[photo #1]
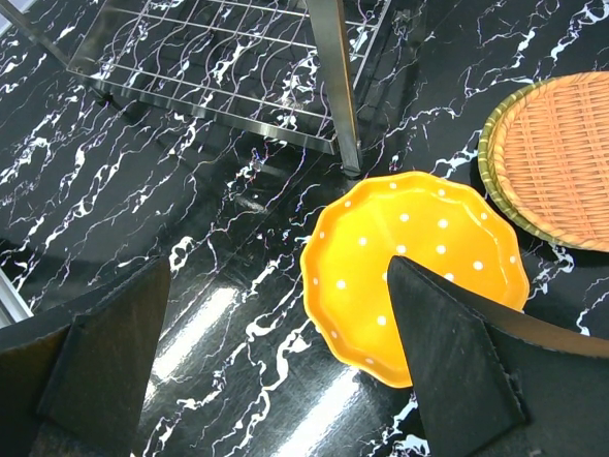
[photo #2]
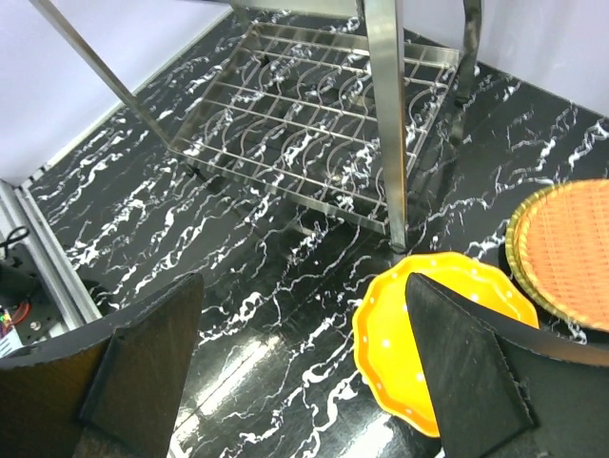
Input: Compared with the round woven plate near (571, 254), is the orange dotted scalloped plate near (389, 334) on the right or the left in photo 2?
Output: Left
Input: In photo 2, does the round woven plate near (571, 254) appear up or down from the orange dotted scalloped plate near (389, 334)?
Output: Up
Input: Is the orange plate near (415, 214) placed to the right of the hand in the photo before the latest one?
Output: Yep
